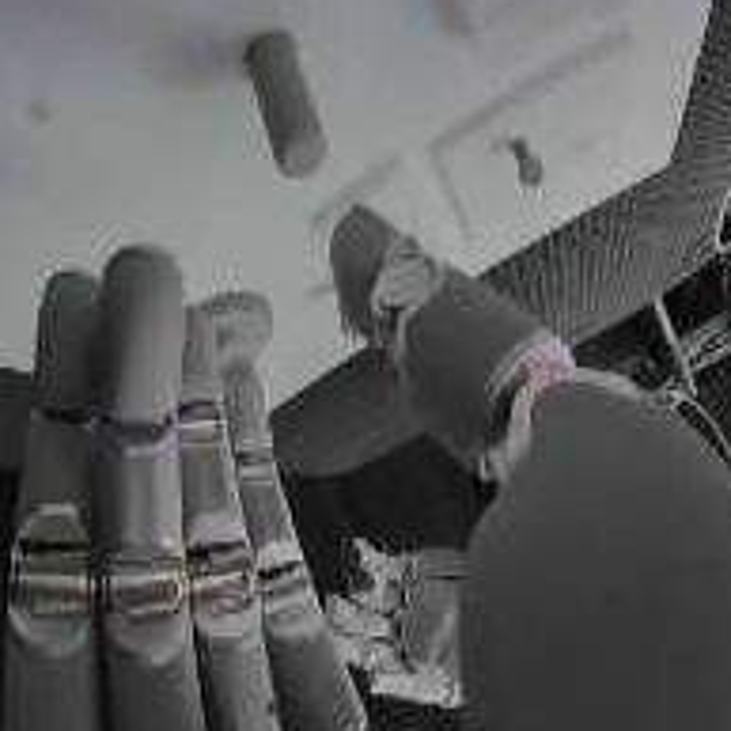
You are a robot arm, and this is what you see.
Q: Who is nearer to the camera, the surface at [641, 361] or the surface at [176, 172]?
(A) the surface at [176, 172]
(B) the surface at [641, 361]
A: (A)
Q: Tell me the distance from the camera to the surface at [558, 145].
(A) 28.2 cm
(B) 44.9 cm
A: (A)
Q: Need to know if the surface at [206, 115] is further from the camera than the surface at [126, 17].
(A) No
(B) Yes
A: (B)
Q: What's the camera depth reading for the surface at [77, 157]?
(A) 4.5 cm
(B) 8.4 cm
(C) 16.0 cm
A: (C)
Q: Can you tell if the surface at [202, 20] is more than 8.1 cm away from the camera?
(A) Yes
(B) No
A: (A)
